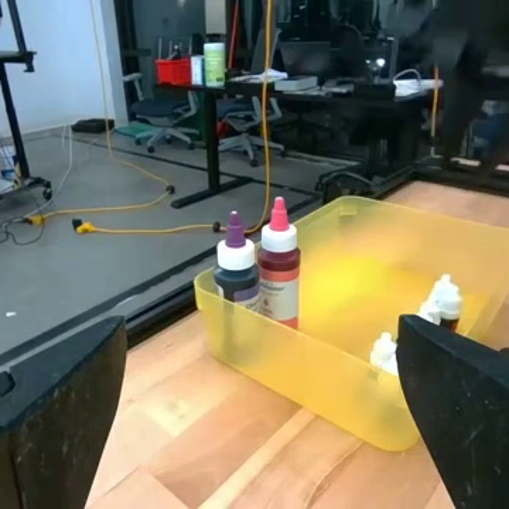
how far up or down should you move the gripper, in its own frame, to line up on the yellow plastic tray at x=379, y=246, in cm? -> 10.3 cm down
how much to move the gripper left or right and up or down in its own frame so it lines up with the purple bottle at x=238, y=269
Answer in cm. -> 0.1 cm right, 6.6 cm down
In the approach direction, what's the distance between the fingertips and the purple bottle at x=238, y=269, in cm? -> 21.7 cm
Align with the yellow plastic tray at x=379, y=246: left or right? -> Right
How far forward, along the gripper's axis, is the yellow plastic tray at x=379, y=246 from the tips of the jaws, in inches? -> 15.0 in
